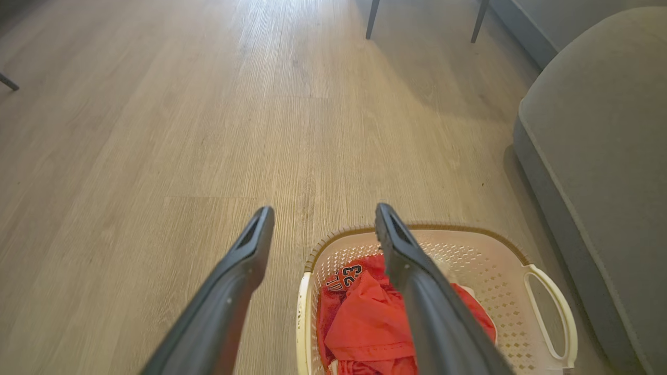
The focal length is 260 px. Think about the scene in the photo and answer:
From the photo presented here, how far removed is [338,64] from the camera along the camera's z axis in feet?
2.650

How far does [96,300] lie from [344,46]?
35.71 inches

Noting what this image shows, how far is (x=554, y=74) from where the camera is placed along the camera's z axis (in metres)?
0.449

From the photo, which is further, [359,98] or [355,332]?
[359,98]

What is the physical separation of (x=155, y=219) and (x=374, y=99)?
1.975 feet

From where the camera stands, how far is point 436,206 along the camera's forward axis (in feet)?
1.772

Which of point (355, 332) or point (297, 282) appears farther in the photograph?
point (297, 282)

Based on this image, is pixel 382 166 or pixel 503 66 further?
pixel 503 66

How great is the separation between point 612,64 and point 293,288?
60.7cm

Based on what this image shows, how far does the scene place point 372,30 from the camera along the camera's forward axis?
3.070 feet

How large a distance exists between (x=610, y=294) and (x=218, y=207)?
0.660 m

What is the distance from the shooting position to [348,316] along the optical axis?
0.350 m

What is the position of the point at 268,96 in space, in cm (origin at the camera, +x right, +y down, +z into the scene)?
(-17.8, -22.9, 70.9)

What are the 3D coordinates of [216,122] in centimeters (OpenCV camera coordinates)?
(-29.5, -14.1, 64.6)

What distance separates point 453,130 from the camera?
2.198 feet

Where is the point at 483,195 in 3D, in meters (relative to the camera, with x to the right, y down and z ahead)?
(0.337, 0.039, 0.561)

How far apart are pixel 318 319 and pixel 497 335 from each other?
255 millimetres

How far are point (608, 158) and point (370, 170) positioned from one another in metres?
0.393

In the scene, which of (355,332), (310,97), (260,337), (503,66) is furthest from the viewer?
(503,66)

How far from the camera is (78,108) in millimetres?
659

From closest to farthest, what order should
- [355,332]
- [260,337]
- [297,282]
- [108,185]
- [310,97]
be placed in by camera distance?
[355,332]
[260,337]
[297,282]
[108,185]
[310,97]

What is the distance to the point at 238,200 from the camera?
52.2cm

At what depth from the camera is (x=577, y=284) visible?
1.371 feet
